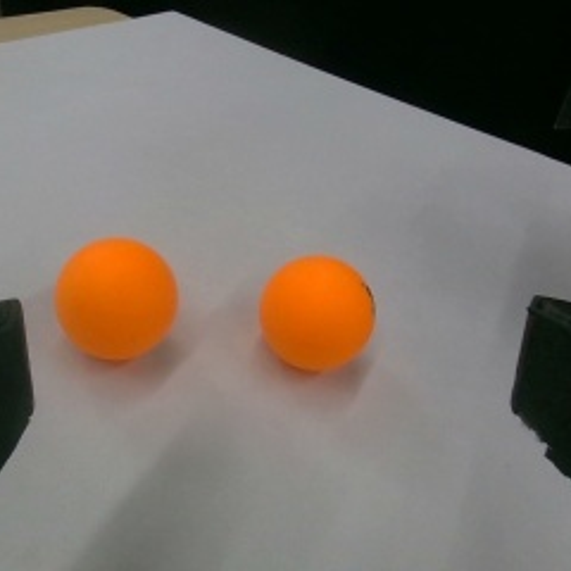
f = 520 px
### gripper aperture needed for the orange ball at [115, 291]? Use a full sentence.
Side to side, the width of the orange ball at [115, 291] is about 3.7 cm.

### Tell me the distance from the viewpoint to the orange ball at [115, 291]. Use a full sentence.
The distance between the lens and the orange ball at [115, 291] is 15.5 cm.

